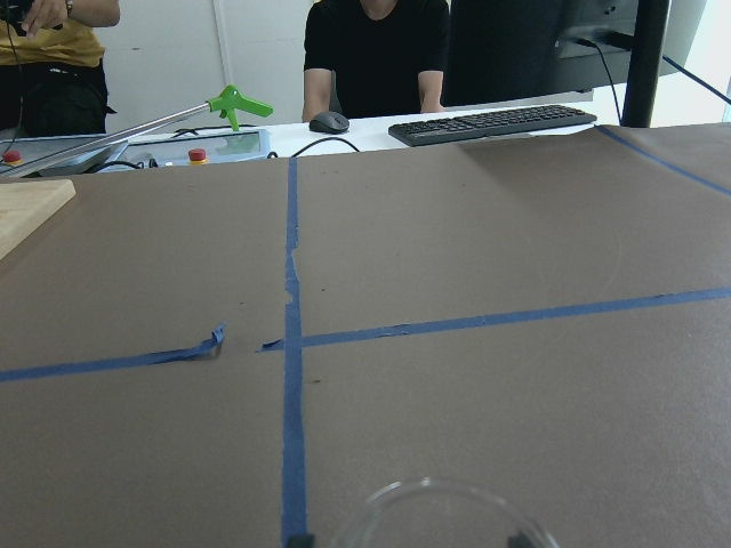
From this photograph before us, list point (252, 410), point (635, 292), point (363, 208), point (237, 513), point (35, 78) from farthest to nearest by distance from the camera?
point (35, 78)
point (363, 208)
point (635, 292)
point (252, 410)
point (237, 513)

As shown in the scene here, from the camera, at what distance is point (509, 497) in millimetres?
209

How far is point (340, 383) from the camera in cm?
27.4

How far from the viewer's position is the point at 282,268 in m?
0.392

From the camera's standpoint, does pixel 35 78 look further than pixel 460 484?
Yes

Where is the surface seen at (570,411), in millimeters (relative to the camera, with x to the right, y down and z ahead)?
(96, 66, 249)

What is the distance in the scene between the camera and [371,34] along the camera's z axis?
142.4 cm

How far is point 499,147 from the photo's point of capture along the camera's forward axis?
2.156ft

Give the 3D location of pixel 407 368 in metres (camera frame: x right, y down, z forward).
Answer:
(0.022, 0.051, 0.282)

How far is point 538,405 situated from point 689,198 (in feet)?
1.111

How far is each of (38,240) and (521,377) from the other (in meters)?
0.421

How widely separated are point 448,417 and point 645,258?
0.225 metres

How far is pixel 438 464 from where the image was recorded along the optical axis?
0.736 ft

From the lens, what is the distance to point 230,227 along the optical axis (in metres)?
0.466

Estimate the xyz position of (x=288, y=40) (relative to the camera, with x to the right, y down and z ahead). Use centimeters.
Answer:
(-35.0, -103.4, 235.6)

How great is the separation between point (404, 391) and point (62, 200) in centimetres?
44.0

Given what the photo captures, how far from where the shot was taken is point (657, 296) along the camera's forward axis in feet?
1.101

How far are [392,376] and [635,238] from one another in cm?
25.3

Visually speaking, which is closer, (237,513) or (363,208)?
(237,513)

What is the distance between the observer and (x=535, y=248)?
40.5 cm

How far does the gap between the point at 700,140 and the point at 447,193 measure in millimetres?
362

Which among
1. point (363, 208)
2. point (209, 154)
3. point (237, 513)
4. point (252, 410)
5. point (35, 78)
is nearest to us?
point (237, 513)

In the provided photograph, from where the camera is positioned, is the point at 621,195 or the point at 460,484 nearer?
the point at 460,484
